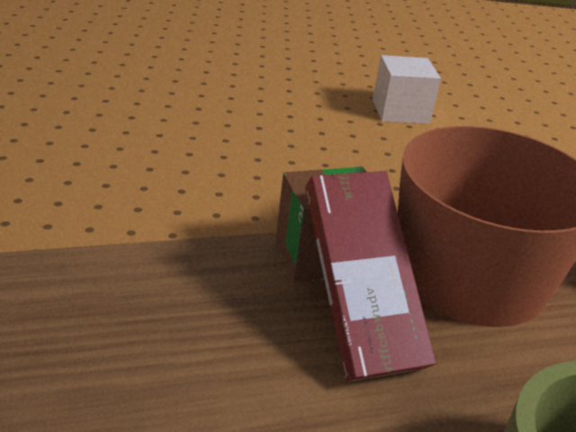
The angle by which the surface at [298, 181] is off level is 0°.
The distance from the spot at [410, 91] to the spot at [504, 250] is 26.2 cm.
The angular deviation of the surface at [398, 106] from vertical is 0°.
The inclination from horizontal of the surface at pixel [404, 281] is 34°.
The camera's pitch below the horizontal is 34°.
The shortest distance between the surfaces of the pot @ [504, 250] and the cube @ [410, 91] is 15.1 cm.
